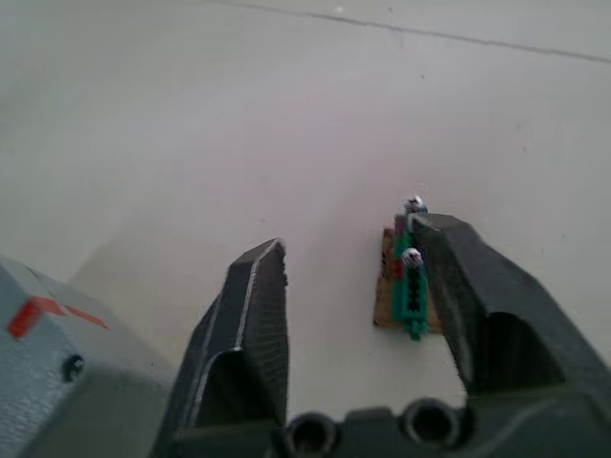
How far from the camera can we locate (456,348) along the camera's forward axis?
7.0 centimetres

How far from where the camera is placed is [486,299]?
6.0 cm

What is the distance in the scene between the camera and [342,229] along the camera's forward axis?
15.6 centimetres

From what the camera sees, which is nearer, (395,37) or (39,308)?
(39,308)

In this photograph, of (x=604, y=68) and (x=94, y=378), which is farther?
(x=604, y=68)

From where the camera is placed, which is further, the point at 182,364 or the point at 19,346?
the point at 19,346

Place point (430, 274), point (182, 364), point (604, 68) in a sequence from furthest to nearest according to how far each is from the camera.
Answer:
point (604, 68)
point (430, 274)
point (182, 364)

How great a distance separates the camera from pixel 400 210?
15.8 centimetres

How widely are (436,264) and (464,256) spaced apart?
11 millimetres

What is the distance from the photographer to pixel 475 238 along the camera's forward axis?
0.241 ft

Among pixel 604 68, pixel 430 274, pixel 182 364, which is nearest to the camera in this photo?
pixel 182 364

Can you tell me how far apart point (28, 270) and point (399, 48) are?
0.689 feet

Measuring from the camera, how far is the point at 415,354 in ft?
0.411

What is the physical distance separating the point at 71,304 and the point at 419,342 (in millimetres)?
115

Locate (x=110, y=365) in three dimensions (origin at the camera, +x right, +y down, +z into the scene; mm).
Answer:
(-48, 34, 90)

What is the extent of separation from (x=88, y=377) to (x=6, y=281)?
0.136 feet

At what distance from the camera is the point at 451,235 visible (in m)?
0.075

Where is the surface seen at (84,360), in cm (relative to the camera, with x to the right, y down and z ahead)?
(-5.2, 3.1, 8.5)

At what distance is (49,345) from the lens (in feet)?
0.287

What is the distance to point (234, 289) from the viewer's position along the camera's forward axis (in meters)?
0.072

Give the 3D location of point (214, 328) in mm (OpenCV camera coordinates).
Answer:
(-16, 18, 66)

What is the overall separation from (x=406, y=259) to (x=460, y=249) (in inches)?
2.43

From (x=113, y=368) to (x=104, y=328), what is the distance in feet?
0.086
